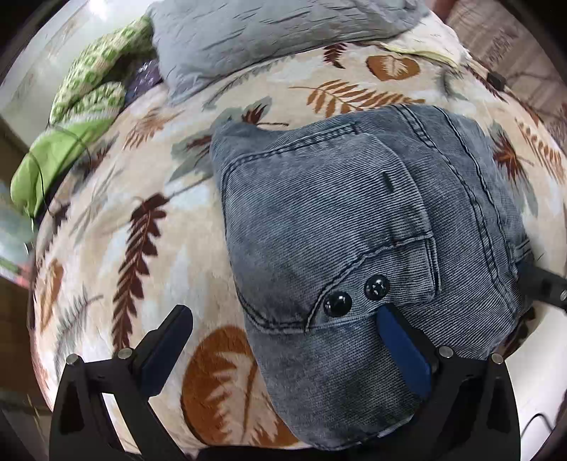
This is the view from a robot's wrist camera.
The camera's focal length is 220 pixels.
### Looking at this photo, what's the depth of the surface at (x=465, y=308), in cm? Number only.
7.2

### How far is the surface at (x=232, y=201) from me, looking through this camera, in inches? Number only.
4.9

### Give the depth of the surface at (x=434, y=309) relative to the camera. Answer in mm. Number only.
80

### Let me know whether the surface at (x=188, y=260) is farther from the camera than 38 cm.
No

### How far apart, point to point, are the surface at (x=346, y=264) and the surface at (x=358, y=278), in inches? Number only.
0.3

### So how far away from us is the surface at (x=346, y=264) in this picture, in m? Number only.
0.096

